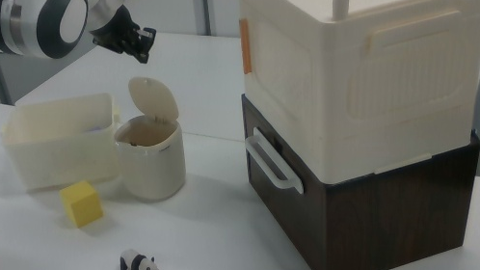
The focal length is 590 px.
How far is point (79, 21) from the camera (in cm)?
84.3
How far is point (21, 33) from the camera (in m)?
0.817
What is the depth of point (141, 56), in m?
1.096
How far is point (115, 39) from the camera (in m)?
0.987
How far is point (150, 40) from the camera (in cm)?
101.4
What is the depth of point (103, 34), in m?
0.970
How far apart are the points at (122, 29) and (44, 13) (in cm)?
19.9
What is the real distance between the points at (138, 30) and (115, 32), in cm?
5.4
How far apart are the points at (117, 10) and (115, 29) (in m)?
0.032
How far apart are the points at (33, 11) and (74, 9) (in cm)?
5.8
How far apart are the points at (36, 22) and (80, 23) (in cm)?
6.9
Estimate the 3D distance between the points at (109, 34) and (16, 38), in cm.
18.7
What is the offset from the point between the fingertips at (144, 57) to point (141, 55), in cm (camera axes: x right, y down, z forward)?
-0.4, 0.1, -2.6
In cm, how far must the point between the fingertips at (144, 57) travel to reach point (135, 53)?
4.3
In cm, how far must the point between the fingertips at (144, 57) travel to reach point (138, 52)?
4.9
